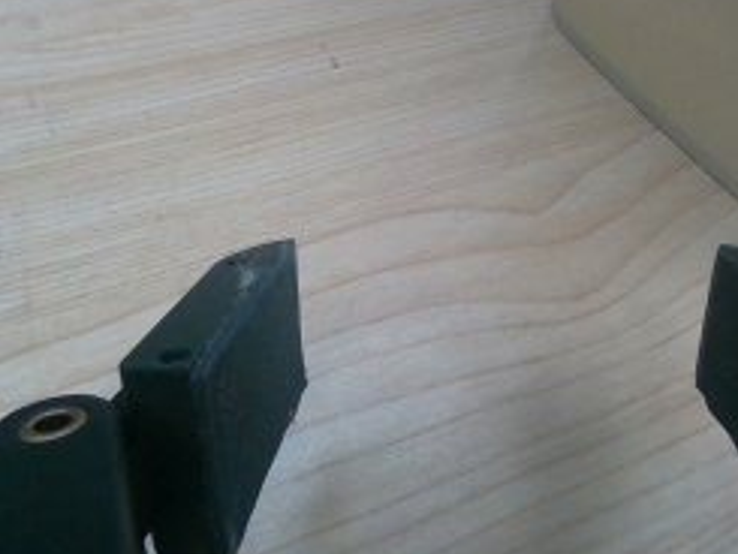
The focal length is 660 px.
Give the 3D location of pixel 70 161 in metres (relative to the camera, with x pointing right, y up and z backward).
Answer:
(-0.072, 0.028, -0.167)

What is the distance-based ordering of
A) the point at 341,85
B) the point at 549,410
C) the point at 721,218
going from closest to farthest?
the point at 549,410, the point at 721,218, the point at 341,85

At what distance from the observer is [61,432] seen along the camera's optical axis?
70mm

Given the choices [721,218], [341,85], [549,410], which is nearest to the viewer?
[549,410]

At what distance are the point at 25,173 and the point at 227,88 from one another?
5.3 centimetres

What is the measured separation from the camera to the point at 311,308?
139 mm

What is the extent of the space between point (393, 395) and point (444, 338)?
0.63 inches

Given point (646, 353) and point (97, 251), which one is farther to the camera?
point (97, 251)

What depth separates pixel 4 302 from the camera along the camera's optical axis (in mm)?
145

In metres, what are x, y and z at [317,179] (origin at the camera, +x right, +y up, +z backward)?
(-0.012, 0.024, -0.159)

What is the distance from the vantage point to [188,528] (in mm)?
75

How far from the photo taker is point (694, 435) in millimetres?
117

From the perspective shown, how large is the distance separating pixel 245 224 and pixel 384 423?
0.058 m

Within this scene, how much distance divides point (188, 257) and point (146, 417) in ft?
0.264

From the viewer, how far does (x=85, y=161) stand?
167mm

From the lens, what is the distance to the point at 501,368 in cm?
12.8

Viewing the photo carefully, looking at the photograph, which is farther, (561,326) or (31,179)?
(31,179)

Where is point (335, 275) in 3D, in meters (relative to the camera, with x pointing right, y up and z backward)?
(-0.007, 0.000, -0.143)

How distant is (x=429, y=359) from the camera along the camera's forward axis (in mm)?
130

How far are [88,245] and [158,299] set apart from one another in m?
0.023

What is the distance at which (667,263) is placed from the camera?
139 millimetres

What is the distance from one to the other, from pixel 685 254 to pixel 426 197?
61mm
